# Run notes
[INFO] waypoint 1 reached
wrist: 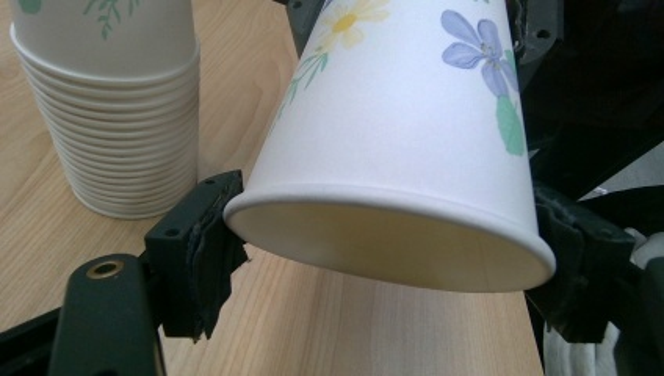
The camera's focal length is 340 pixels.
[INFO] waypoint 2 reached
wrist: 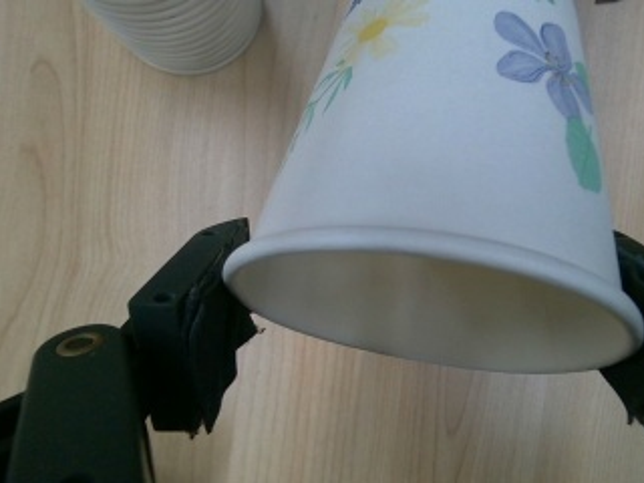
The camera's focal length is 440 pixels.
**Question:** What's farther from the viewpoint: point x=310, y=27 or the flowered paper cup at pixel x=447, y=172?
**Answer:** point x=310, y=27

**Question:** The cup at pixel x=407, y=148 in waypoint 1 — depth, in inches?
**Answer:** 2.1

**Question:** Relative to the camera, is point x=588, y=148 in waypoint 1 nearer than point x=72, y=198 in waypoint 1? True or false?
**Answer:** false

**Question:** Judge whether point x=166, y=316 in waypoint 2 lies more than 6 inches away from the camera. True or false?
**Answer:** false

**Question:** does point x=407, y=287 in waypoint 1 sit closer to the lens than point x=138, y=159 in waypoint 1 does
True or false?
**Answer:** false

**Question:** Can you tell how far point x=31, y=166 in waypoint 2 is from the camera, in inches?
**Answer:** 8.7

